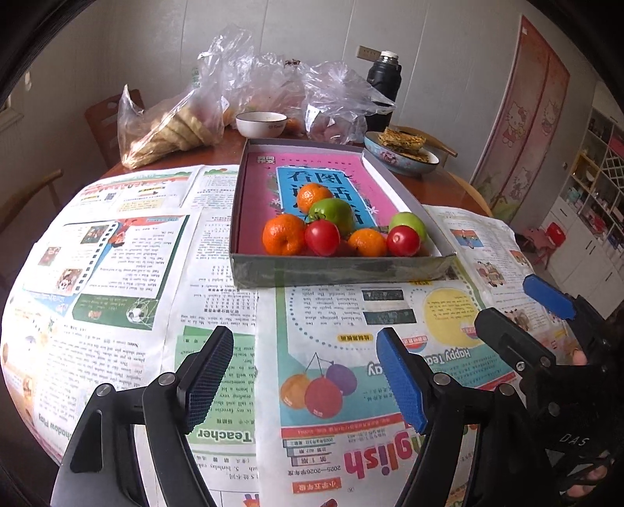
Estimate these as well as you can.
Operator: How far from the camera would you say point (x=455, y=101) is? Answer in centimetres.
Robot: 97.6 cm
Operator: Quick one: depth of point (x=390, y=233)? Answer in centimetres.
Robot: 20.9 cm
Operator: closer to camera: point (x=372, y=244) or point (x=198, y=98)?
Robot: Point (x=372, y=244)
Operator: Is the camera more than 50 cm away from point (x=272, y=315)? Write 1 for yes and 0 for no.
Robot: 0
